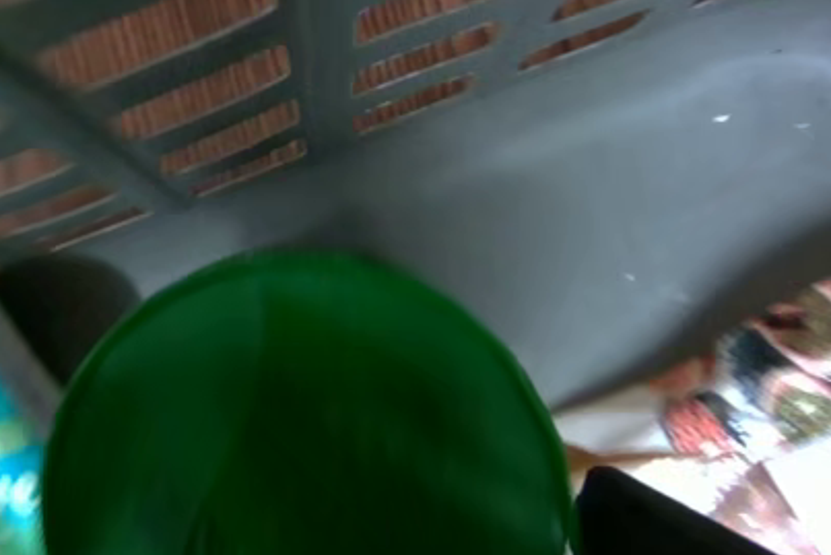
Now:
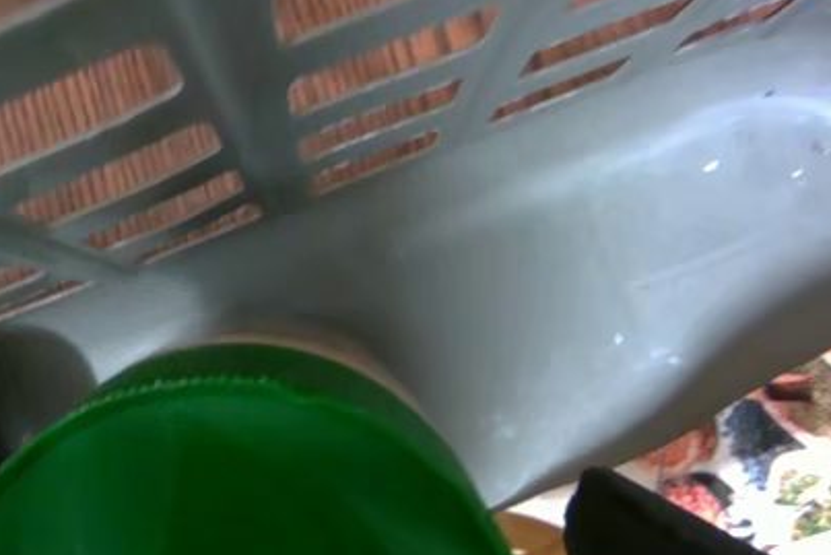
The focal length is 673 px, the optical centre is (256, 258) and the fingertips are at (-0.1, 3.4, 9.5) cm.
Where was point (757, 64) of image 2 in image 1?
[767, 23]
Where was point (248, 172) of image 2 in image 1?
[306, 103]
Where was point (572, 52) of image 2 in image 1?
[597, 1]
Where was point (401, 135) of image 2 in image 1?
[440, 76]
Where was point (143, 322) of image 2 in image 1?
[189, 257]
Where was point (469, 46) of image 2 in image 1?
out of view
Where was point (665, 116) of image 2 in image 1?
[678, 71]
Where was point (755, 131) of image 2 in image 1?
[765, 85]
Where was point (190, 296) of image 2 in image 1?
[236, 231]
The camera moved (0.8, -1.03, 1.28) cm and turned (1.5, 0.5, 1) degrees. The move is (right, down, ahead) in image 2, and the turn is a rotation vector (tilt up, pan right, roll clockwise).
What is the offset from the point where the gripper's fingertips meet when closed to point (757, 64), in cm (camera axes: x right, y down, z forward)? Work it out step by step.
Same point in image 1: (767, 23)
Lens distortion: small
With the camera's turn undone = (767, 23) rotated by (-1.5, -0.5, -1) degrees = (749, 35)
Disparity in y = 35 - 64 = -29 px
Pixels from centre = 35 - 258 = -223 px
Depth = (focal length * move down - pixels from centre * move ahead) / disparity = (673 * (-1.03) - (-223) * 1.28) / (-29) = (-693.19 - (-285.44)) / (-29) = -407.75 / (-29) = 14.1 cm
Right of the camera: about 10.7 cm
Down from the camera: about -4.1 cm
From the fingertips = (right, down, depth) - fingertips = (10.7, -4.1, 14.1) - (-0.1, 3.4, 9.5) = (10.8, -7.5, 4.6) cm
Between the fingers? no
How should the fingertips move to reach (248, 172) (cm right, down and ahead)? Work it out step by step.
Same point in image 1: (306, 103)
Lens distortion: small
With the camera's turn undone = (306, 103) rotated by (-1.5, -0.5, -1) degrees = (297, 121)
Disparity in y = 121 - 172 = -51 px
Pixels from centre = 121 - 258 = -137 px
Depth = (focal length * move down - pixels from centre * move ahead) / disparity = (673 * (-1.03) - (-137) * 1.28) / (-51) = (-693.19 - (-175.36)) / (-51) = -517.83 / (-51) = 10.2 cm
Right of the camera = (x - centre x) * depth / focal length = (248 - 256) * 10.2 / 673 = -0.1 cm
Down from the camera = (y - centre y) * depth / focal length = (172 - 258) * 10.2 / 673 = -1.3 cm
From the fingertips = (right, down, depth) - fingertips = (-0.1, -1.3, 10.2) - (-0.1, 3.4, 9.5) = (0.0, -4.7, 0.7) cm
Between the fingers? no
